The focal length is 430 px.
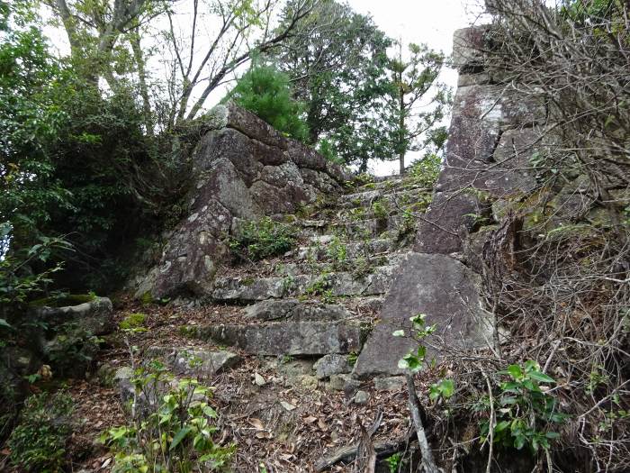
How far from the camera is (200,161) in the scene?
15.1 feet

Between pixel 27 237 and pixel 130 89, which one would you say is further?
pixel 130 89

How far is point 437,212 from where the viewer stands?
2.92m

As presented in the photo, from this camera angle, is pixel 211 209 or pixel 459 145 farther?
pixel 211 209

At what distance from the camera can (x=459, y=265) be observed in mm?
2564

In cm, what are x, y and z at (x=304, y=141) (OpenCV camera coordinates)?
(-15, -140, 631)

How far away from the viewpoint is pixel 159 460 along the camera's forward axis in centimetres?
185

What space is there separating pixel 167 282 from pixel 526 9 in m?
3.45

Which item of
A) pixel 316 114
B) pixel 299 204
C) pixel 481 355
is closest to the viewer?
pixel 481 355

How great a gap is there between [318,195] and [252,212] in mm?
1229

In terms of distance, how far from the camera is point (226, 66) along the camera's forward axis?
314 inches

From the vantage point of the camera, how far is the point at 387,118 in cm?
1147

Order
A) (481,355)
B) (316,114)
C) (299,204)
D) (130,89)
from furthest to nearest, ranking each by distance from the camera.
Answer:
(316,114)
(299,204)
(130,89)
(481,355)

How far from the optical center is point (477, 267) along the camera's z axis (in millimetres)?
2498

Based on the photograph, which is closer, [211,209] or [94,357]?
[94,357]

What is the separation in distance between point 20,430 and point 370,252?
2.57 meters

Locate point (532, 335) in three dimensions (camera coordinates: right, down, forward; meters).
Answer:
(1.01, 0.46, 1.98)

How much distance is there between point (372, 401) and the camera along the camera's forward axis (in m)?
2.17

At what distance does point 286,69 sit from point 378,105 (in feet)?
8.63

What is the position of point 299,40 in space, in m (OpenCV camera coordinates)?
(-0.37, -4.58, 10.00)

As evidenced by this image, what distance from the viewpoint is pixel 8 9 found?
12.1ft

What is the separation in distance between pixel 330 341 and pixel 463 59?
2664mm

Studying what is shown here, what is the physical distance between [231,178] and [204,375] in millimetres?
2390
